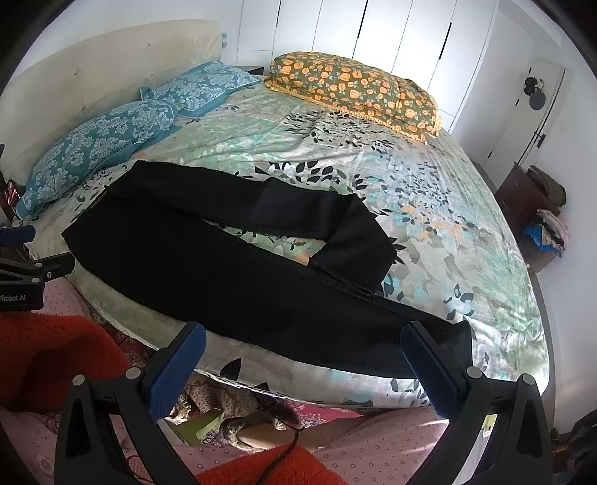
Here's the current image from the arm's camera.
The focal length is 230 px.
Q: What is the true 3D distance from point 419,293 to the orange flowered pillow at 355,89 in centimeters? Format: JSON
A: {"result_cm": 99.6}
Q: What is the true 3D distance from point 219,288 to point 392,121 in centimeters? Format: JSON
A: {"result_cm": 111.4}
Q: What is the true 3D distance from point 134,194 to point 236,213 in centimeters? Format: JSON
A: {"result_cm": 28.0}
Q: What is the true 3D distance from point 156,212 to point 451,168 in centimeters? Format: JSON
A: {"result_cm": 113.7}
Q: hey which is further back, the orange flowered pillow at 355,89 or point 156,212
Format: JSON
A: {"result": "orange flowered pillow at 355,89"}
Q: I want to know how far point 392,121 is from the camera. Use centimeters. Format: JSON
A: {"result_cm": 95.0}
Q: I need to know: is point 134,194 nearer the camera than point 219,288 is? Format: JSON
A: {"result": false}
